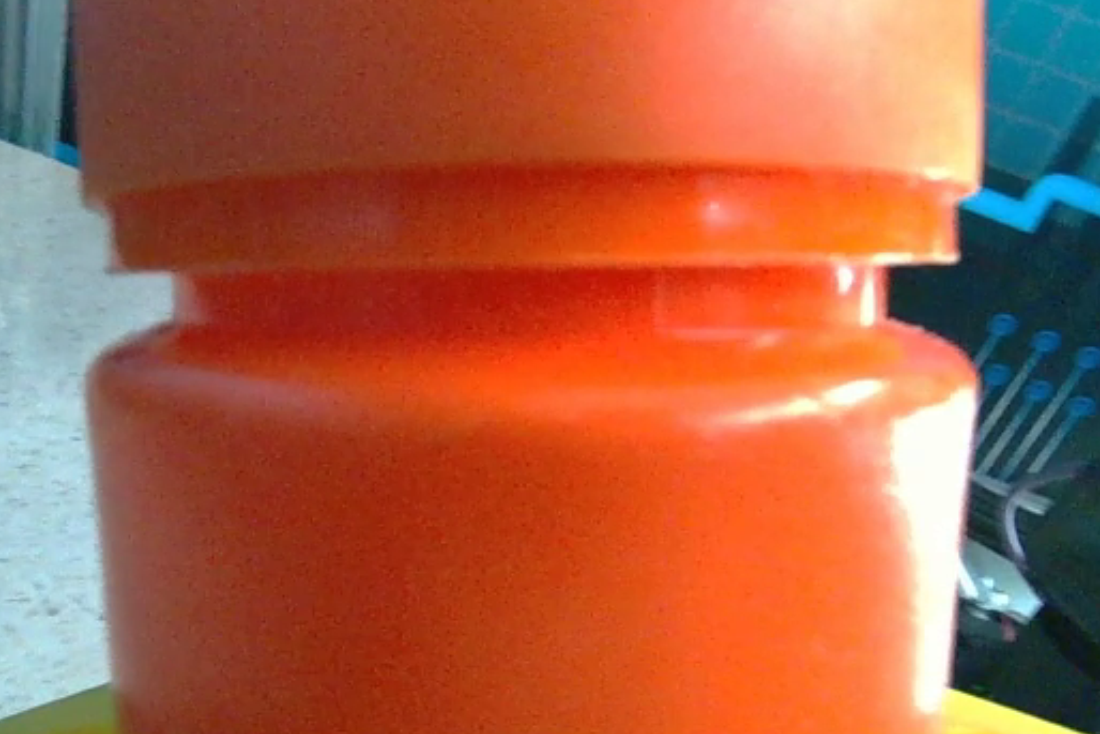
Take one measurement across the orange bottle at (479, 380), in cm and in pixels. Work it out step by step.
Actual span ≈ 5.5 cm
Edge pixels: (90, 380), (972, 380)
Span in the image = 972 − 90 = 882 px
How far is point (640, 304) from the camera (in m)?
0.046
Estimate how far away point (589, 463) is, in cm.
4.2
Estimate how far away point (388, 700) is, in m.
0.044
